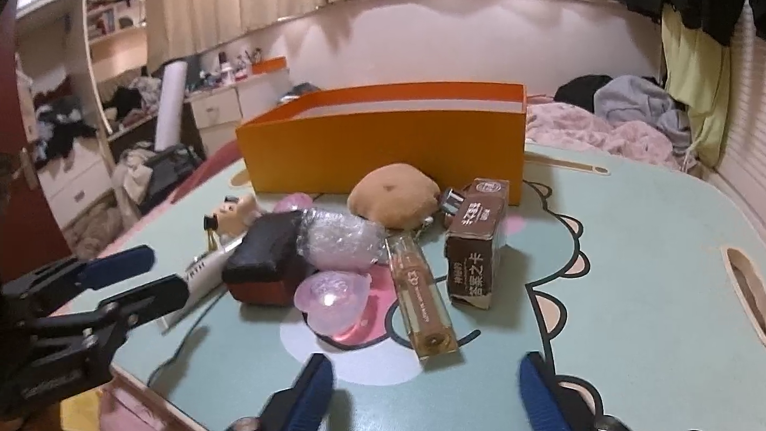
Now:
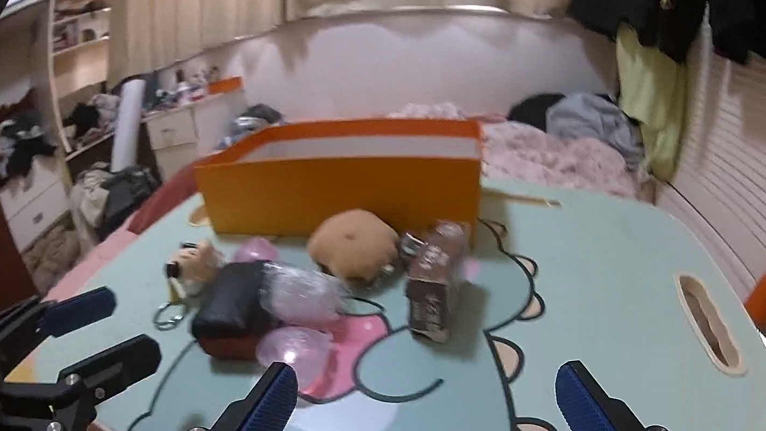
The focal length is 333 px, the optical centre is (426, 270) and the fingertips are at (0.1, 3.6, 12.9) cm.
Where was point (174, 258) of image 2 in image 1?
[213, 212]
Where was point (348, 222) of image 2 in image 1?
[388, 174]
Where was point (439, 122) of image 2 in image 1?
[483, 84]
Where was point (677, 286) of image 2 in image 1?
[725, 258]
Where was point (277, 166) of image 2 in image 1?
[317, 123]
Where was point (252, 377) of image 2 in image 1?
[283, 325]
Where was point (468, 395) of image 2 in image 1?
[505, 351]
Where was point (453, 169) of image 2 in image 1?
[496, 124]
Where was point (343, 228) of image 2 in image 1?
[382, 179]
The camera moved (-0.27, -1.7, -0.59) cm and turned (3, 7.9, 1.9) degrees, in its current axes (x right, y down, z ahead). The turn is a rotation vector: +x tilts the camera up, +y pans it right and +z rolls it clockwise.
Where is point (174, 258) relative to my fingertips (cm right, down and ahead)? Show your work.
In image 1: (213, 212)
Lens distortion: too large to triangulate
Estimated depth ≈ 17.4 cm
Right of the camera ≈ -16.7 cm
Down from the camera ≈ -0.8 cm
Offset = (right, down, depth) - fingertips = (-16.7, -0.8, 17.4) - (0.1, 3.6, 12.9) = (-16.8, -4.4, 4.5) cm
Between the fingers? no
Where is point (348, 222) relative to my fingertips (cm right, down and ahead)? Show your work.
In image 1: (388, 174)
Lens distortion: small
Without the rotation = (388, 174) rotated by (-3, -7.9, -1.9) degrees = (338, 192)
Shift in y = 192 - 222 = -30 px
Pixels from centre = 192 - 270 = -78 px
Depth = (focal length * move down - pixels from centre * move ahead) / shift = (333 * (-1.7) - (-78) * (-0.59)) / (-30) = (-566.1 - 46.02) / (-30) = -612.12 / (-30) = 20.4 cm
Right of the camera ≈ -4.9 cm
Down from the camera ≈ -3.1 cm
Offset = (right, down, depth) - fingertips = (-4.9, -3.1, 20.4) - (0.1, 3.6, 12.9) = (-5.0, -6.7, 7.5) cm
Between the fingers? no
